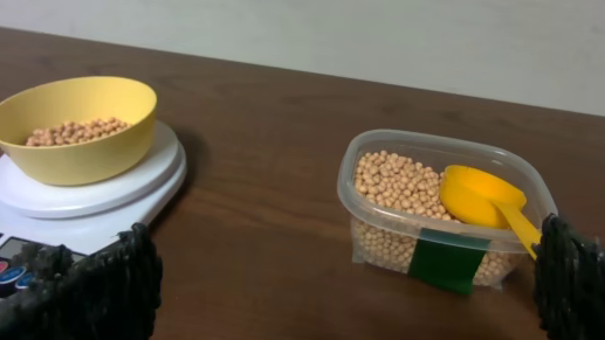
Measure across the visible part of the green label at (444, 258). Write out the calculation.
Physical size ≈ 4.5 cm
Endpoints: (416, 249), (477, 268)
Apparent size = sqrt((477 - 416)^2 + (268 - 249)^2) = 64 px
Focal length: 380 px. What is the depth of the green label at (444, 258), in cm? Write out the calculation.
Depth = focal length * physical size / apparent size = 380 * 4.5 / 64 = 26.7 cm
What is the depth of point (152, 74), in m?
0.581
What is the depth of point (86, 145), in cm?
26.5
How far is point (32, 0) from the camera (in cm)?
63.2
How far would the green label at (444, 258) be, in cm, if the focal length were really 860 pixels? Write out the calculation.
Depth = focal length * physical size / apparent size = 860 * 4.5 / 64 = 60.5 cm
